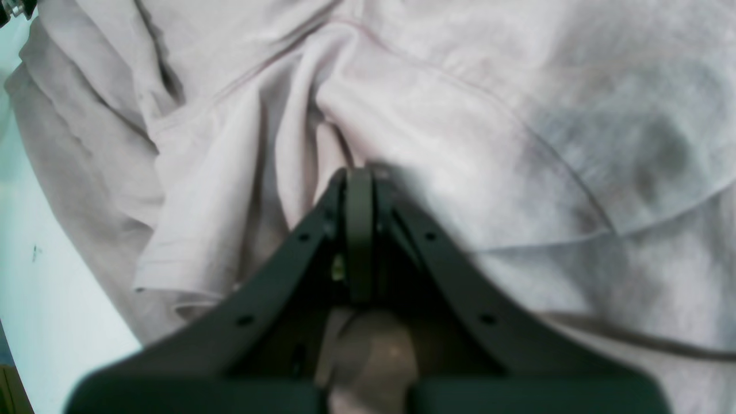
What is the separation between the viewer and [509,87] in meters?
0.111

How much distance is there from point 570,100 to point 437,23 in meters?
0.058

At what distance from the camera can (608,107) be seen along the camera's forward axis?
3.72 inches

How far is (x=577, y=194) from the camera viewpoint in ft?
0.318

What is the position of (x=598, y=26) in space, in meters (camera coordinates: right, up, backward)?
(0.073, 0.057, -0.099)

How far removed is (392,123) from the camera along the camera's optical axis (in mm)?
127

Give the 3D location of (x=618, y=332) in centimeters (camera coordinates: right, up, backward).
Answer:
(7.4, -3.7, -9.2)

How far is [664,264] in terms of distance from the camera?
8.8 cm

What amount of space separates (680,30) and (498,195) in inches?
2.65

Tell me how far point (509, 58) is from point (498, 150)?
3.4cm

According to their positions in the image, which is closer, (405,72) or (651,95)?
(651,95)

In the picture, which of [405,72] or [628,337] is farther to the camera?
[405,72]

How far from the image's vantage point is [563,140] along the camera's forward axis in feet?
0.326

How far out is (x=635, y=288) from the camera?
0.091 m

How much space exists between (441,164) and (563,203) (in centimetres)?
4.1

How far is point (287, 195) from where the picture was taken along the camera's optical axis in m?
0.132

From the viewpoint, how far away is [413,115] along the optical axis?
0.125 meters

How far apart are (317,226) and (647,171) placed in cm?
9.6

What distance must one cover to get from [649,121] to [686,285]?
4.7 cm

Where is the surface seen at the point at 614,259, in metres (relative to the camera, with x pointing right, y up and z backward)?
(0.074, -0.015, -0.094)
